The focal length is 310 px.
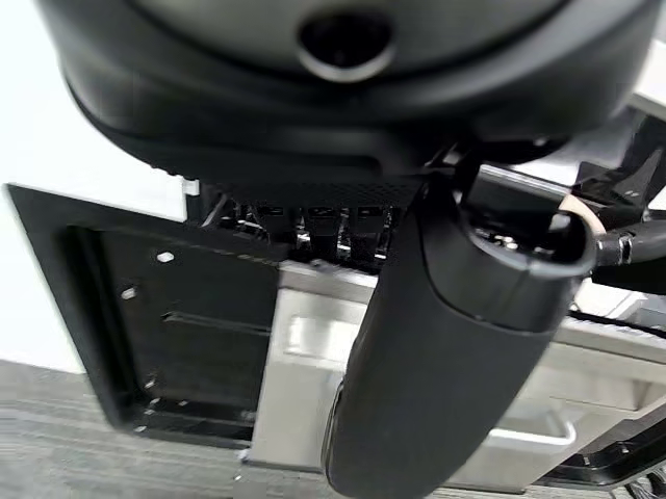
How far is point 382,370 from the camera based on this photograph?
0.291 ft

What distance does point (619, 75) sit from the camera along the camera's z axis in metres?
0.051

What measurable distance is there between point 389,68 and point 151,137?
0.046 m

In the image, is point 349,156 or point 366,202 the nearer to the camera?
point 349,156

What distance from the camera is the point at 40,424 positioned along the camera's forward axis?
0.552 meters

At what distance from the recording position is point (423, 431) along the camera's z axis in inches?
3.38

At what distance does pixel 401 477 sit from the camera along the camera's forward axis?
0.321 ft

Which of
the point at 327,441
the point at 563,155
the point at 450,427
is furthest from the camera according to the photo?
the point at 327,441

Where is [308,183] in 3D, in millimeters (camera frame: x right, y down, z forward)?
(-10, -20, 79)

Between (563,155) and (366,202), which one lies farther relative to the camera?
(366,202)

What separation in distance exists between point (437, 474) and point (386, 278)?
0.063m

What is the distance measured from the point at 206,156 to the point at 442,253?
0.173 feet

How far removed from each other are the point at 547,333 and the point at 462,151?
0.140 feet

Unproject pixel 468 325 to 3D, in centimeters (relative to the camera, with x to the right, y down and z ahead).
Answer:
(2.6, 1.3, 6.7)

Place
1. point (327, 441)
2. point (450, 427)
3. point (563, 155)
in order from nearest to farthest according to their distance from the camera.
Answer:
point (563, 155) < point (450, 427) < point (327, 441)

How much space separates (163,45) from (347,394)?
0.096 metres

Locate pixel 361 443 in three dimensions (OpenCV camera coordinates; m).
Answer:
(0.005, 0.056, 0.098)

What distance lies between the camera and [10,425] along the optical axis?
53.6 cm

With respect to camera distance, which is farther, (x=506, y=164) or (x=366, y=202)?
(x=366, y=202)

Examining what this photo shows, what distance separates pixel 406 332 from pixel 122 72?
0.076m

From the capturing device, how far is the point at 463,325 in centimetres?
6.8

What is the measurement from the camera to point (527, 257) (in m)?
0.062

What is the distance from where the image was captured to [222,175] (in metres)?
0.070
